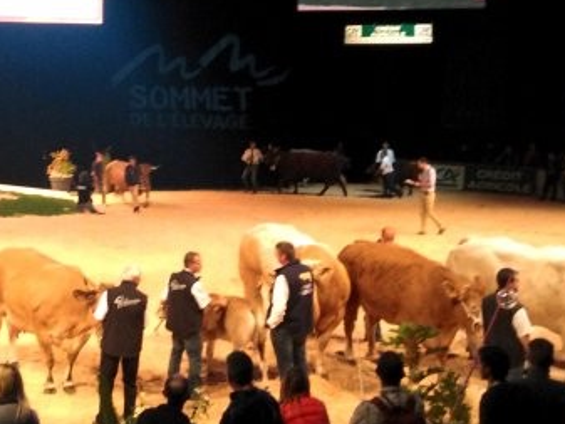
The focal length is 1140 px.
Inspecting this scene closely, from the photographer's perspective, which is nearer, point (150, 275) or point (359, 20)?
point (150, 275)

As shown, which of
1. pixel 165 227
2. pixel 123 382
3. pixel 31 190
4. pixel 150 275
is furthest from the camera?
pixel 31 190

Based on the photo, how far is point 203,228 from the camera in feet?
64.5

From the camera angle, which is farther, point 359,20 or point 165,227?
point 359,20

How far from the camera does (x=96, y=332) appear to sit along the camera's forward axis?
1138cm

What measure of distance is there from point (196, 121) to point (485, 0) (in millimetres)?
7330

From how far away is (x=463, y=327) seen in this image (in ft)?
35.0

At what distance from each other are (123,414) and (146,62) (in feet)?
63.0

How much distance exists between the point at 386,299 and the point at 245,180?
56.0ft

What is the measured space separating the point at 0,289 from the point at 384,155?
1670cm

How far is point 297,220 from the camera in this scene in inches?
845

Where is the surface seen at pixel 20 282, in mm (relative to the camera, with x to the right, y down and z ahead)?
(-2342, 640, 10088)

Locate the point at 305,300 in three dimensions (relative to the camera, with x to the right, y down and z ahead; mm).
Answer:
(185, 726, 9495)

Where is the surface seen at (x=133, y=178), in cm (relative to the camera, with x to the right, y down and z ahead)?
(-302, -67, 2300)

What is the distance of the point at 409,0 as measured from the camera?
1029 inches

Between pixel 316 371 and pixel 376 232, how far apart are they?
9.34 metres

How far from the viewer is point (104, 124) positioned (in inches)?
1074

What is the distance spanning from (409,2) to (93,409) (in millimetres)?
18495

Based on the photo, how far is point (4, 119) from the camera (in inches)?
1045

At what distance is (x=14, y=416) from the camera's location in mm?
5342

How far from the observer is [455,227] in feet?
69.2

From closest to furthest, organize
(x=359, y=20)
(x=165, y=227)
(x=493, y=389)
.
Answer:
(x=493, y=389), (x=165, y=227), (x=359, y=20)

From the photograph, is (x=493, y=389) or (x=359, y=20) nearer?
(x=493, y=389)
